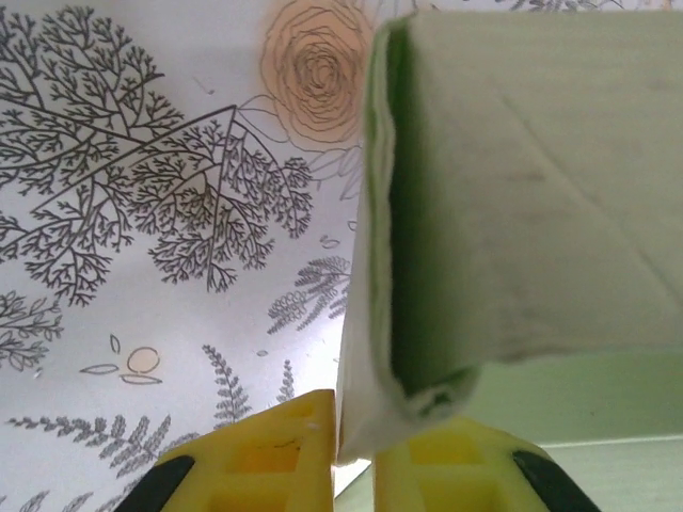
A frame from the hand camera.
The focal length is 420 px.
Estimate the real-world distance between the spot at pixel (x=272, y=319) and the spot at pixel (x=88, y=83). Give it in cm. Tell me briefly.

roughly 7.5 cm

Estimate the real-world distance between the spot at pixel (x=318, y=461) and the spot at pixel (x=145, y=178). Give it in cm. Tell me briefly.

roughly 7.2 cm

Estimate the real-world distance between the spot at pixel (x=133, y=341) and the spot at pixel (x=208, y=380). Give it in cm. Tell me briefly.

roughly 2.4 cm

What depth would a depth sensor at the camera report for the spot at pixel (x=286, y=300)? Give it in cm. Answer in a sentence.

It's about 12.7 cm away.

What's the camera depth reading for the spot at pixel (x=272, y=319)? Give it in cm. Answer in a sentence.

The depth is 12.5 cm.

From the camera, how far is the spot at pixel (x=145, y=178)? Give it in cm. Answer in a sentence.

I'd say 9.5 cm.

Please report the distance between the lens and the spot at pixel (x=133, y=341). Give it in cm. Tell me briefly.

Roughly 10.2 cm from the viewpoint.

